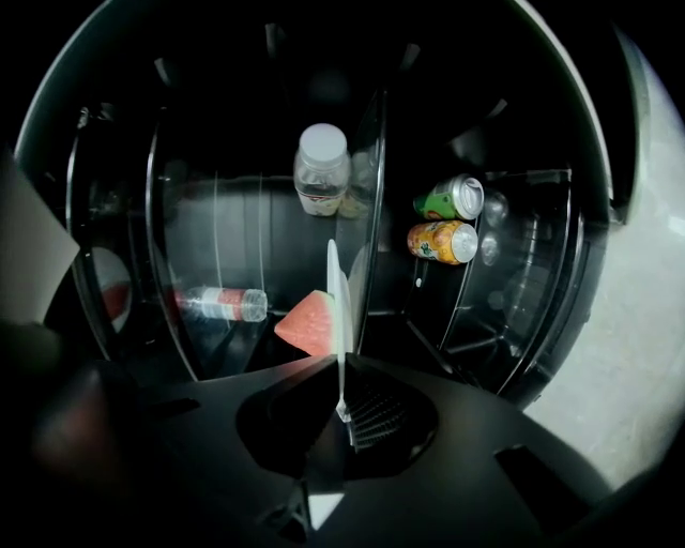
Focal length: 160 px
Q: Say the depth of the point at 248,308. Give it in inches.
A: about 10.6 in
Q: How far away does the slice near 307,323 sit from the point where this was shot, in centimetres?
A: about 15.3 cm
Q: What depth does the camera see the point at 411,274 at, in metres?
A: about 0.337 m
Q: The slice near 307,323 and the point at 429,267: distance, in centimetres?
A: about 26.8 cm
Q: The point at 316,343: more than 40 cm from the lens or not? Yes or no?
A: no
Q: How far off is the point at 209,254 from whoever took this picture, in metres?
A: about 0.273 m
